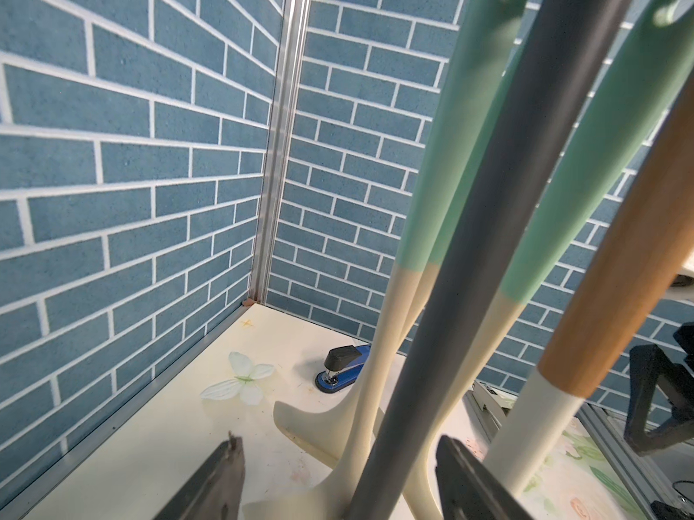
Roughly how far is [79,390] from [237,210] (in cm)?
30.3

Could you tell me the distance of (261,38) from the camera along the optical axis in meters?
0.428

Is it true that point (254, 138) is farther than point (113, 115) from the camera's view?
Yes

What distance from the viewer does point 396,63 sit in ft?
1.680

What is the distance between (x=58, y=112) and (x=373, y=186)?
0.447m

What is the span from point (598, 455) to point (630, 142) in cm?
64.4

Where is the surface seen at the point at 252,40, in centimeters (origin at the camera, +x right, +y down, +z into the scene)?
(-12.9, -27.9, 41.1)

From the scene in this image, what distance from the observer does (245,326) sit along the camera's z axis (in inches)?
21.52

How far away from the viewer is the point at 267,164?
54.5cm

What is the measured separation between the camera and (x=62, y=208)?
9.06 inches

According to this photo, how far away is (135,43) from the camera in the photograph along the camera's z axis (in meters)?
0.256

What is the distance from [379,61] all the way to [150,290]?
0.487 meters

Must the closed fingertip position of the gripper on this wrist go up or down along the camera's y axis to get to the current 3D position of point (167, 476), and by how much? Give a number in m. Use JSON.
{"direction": "down", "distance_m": 0.161}

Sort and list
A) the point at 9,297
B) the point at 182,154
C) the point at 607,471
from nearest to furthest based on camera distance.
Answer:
1. the point at 9,297
2. the point at 182,154
3. the point at 607,471

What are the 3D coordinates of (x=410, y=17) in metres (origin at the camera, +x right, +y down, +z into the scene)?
(0.100, -0.357, 0.488)

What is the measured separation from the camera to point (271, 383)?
0.440 metres

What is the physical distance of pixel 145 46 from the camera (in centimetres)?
26.6

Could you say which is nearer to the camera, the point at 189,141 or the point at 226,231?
the point at 189,141

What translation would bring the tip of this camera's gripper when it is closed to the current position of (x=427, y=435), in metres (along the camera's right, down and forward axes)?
(0.032, 0.003, 0.011)

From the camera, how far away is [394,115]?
53.5 cm

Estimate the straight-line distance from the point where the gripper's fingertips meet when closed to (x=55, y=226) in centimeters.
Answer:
28.0

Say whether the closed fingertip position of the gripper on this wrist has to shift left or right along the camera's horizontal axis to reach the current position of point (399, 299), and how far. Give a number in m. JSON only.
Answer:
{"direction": "right", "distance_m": 0.024}

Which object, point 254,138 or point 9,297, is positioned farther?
point 254,138

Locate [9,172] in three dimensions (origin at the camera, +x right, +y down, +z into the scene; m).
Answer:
(-0.227, -0.055, 0.193)

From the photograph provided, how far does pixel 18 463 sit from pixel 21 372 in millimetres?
89

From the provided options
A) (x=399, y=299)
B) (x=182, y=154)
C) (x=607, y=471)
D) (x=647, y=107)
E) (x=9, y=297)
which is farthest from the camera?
(x=607, y=471)

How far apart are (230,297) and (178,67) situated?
35.9cm
